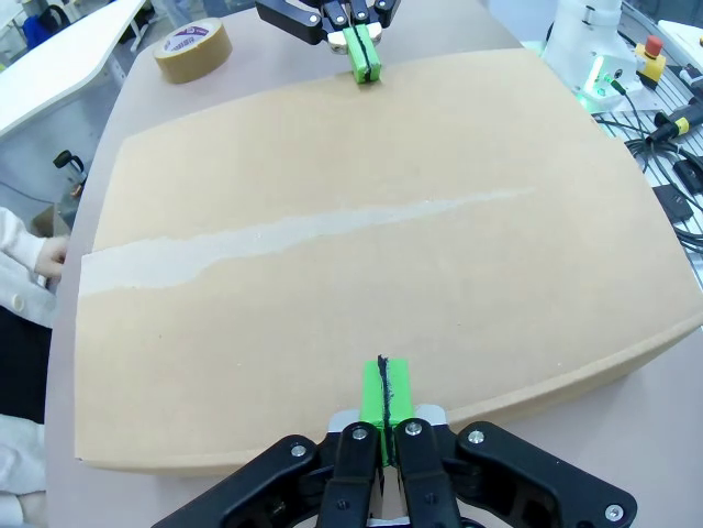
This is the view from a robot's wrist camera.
- Does the camera see the spot at x=282, y=472 at a greater distance than the spot at x=242, y=260?
(a) No
(b) Yes
- (a) No
- The spot at x=536, y=198 — depth?
(a) 34.3 cm
(b) 60.3 cm
(c) 19.5 cm
- (c) 19.5 cm
- Work out how far the spot at x=41, y=184 is from the spot at x=627, y=254.
(a) 37.5 cm
(b) 176.7 cm
(c) 383.8 cm
(d) 81.3 cm
- (b) 176.7 cm
- Estimate, in the real 3D scene, the distance from the spot at x=569, y=334 to the spot at x=536, y=198.
(a) 3.7 cm
(b) 7.6 cm
- (b) 7.6 cm
